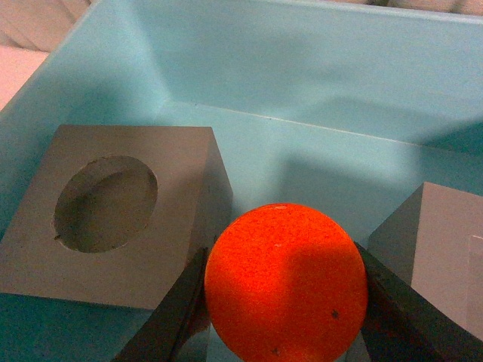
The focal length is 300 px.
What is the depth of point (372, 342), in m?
0.082
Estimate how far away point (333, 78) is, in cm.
21.0
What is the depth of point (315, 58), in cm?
20.2
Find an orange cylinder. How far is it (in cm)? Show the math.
Position in the image: (285, 280)
Edge pixels: (204, 282), (366, 282)
Apparent size = 366 − 204 = 162 px
True size ≈ 4.4 cm
Distance = focal length × true size / apparent size = 300 × 4.4 / 162 = 8.1 cm
